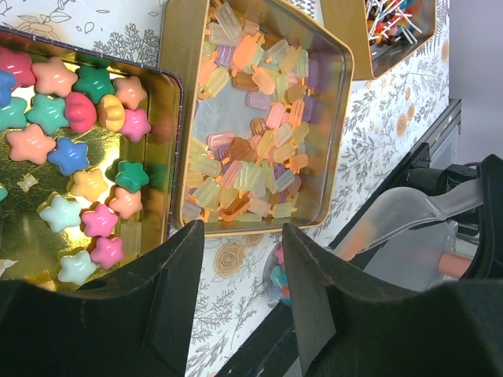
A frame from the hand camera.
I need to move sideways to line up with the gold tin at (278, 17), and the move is 0.028 m right.
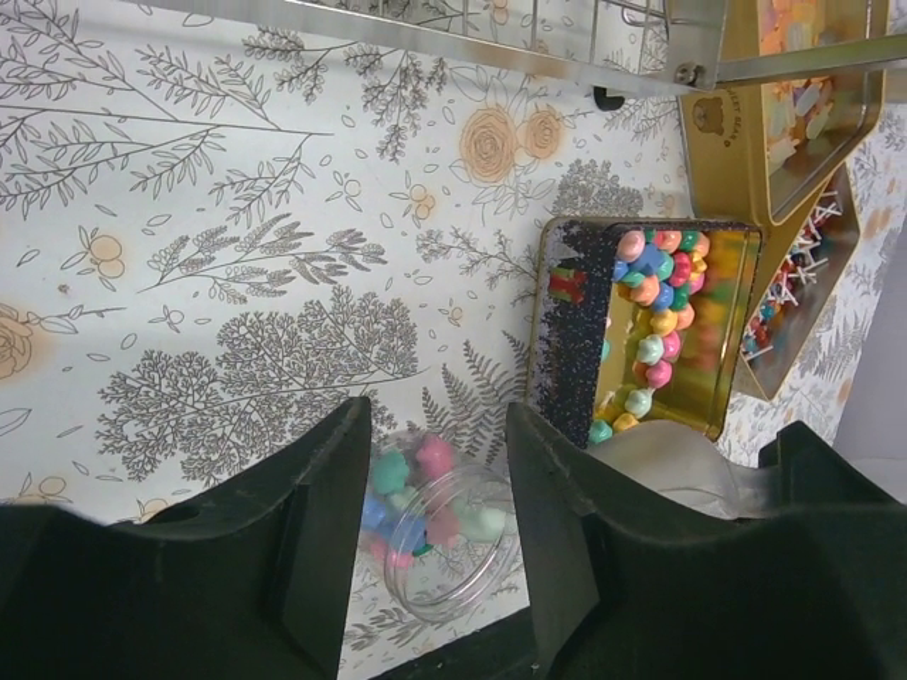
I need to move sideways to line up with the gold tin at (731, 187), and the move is 0.205 m right.
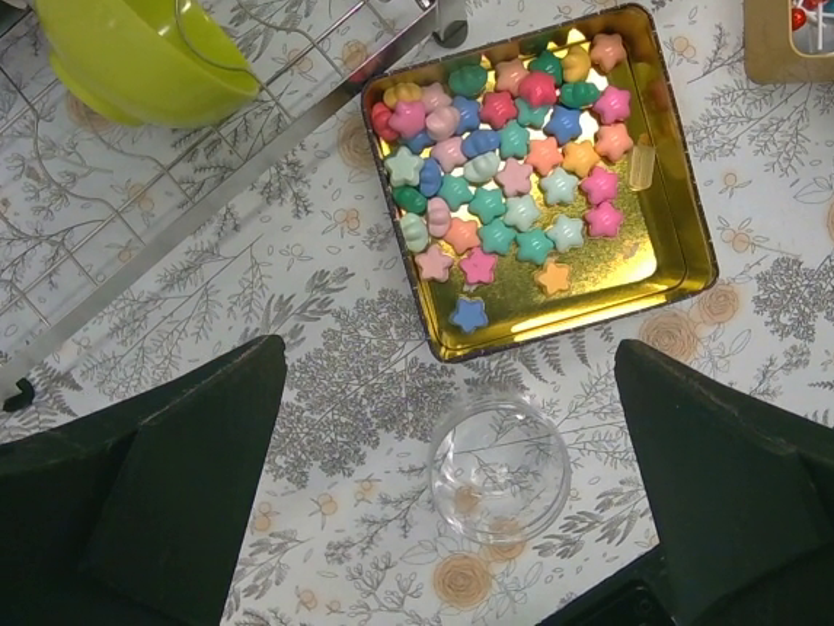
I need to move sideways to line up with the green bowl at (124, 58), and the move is 0.145 m left.
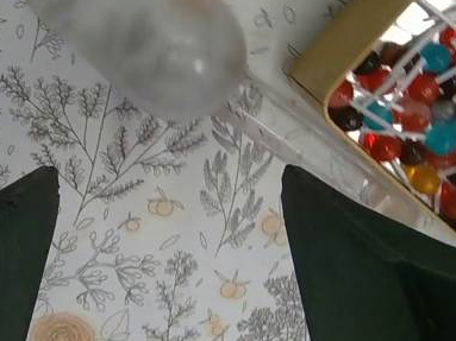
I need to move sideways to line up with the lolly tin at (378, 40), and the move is 0.079 m right.
